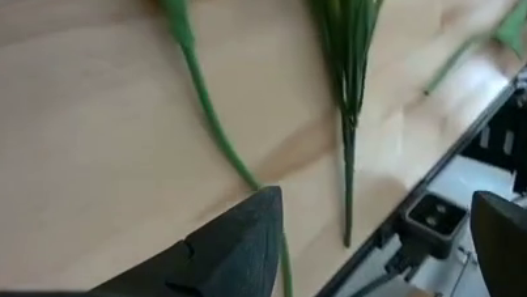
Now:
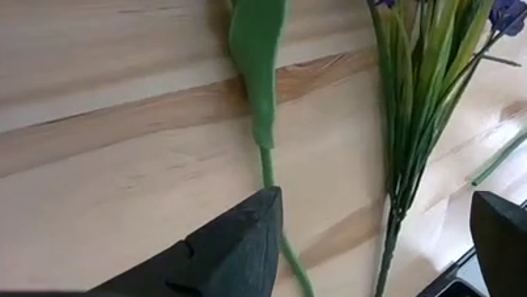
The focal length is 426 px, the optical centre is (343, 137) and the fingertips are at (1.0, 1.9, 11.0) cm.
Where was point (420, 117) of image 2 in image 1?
[349, 9]
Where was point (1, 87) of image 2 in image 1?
out of view
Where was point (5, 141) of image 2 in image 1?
out of view
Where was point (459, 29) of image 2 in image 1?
out of view
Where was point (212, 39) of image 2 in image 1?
out of view
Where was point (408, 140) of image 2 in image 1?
[344, 40]
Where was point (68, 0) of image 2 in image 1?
out of view
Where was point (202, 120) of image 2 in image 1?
[108, 19]
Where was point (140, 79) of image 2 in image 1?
out of view
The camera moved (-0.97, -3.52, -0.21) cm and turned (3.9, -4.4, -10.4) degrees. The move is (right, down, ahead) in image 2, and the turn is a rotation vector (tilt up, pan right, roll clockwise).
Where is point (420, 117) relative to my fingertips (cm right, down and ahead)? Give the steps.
Match in image 1: (349, 9)
Lens distortion: small
Without the rotation = (349, 9) rotated by (-3.9, 4.4, 10.4) degrees = (401, 45)
Disparity in y = 45 − 117 = -72 px
Pixels from centre = 45 − 137 = -92 px
Depth = (focal length × move down − pixels from centre × move ahead) / disparity = (426 × (-3.52) − (-92) × (-0.21)) / (-72) = (-1499.52 − 19.32) / (-72) = -1518.84 / (-72) = 21.1 cm
Right of the camera = (x − centre x) × depth / focal length = (420 − 343) × 21.1 / 426 = 3.8 cm
Down from the camera = (y − centre y) × depth / focal length = (117 − 137) × 21.1 / 426 = -1.0 cm
From the fingertips = (right, down, depth) − fingertips = (3.8, -1.0, 21.1) − (1.0, 1.9, 11.0) = (2.8, -2.9, 10.1) cm
Between the fingers? no
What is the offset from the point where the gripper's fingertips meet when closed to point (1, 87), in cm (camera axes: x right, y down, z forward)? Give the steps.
Match in image 1: out of view, so can't triangulate
Estimated depth ≈ 10.3 cm
Right of the camera = (x − centre x) × depth / focal length = (1 − 343) × 10.3 / 426 = -8.3 cm
Down from the camera = (y − centre y) × depth / focal length = (87 − 137) × 10.3 / 426 = -1.2 cm
From the fingertips = (right, down, depth) − fingertips = (-8.3, -1.2, 10.3) − (1.0, 1.9, 11.0) = (-9.3, -3.1, -0.7) cm
Between the fingers? no
